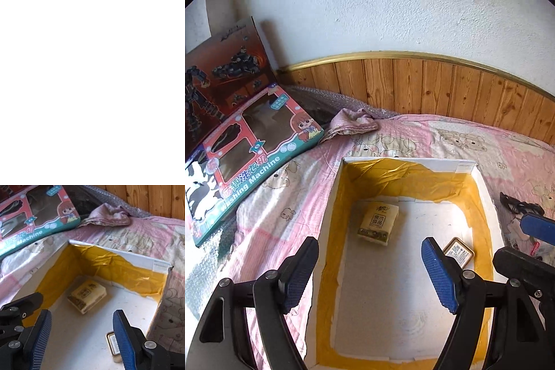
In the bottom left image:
Judging by the image, how wide do you think the tissue pack at pixel (88,293) is?
[a] 3 in
[b] 7 in
[a] 3 in

Length of the straight line joining the box at pixel (135,255) and the tissue pack at pixel (88,293)?
[a] 8 in
[b] 6 in
[b] 6 in

Need depth of the box at pixel (135,255) from the camera.
[a] 22 in
[b] 15 in
[c] 11 in
[d] 8 in
[c] 11 in

what is distance of the tissue pack at pixel (88,293) to the camera
[a] 14 in
[b] 2 in
[c] 7 in
[d] 4 in
[a] 14 in

